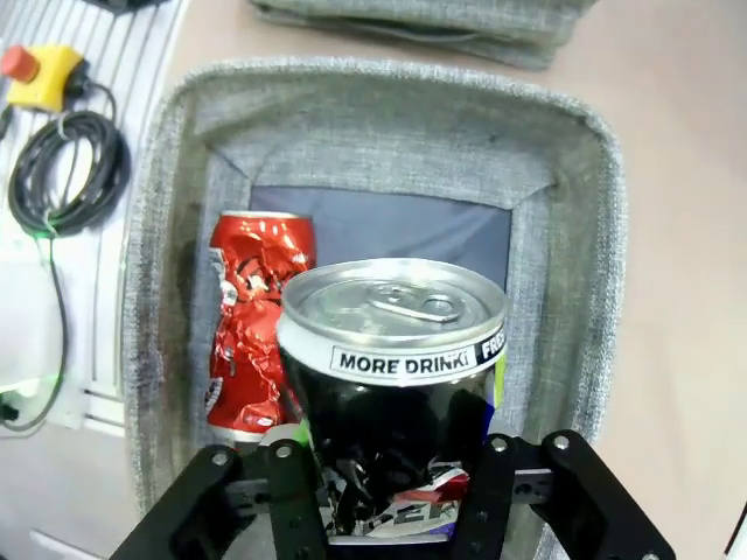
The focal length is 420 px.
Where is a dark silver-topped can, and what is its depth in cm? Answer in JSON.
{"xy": [390, 343], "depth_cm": 9.6}
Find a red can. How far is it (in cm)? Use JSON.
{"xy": [263, 247], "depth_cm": 20.2}
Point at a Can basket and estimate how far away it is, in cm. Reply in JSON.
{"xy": [486, 174], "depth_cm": 24.0}
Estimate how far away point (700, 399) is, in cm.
27.1
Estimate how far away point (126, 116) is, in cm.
38.4
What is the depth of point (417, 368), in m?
0.096
